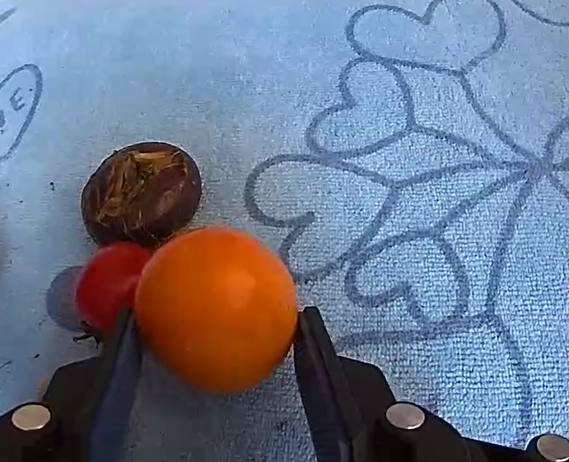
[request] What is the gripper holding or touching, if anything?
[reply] It has a round orange fruit between its two black fingers.
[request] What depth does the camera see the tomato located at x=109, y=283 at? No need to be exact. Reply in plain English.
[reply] The depth of the tomato located at x=109, y=283 is 133 mm.
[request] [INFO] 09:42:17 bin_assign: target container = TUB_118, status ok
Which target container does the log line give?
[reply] TUB_118
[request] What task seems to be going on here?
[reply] Picking up a piece of fruit
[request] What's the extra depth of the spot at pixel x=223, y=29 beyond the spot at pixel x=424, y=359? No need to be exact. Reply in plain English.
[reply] Relative to the camera, the spot at pixel x=223, y=29 is deeper than the spot at pixel x=424, y=359 by 102 mm.
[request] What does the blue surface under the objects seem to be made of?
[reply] It seems to be made of soft, towel-like fabric.
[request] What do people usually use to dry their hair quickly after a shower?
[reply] A hair dryer
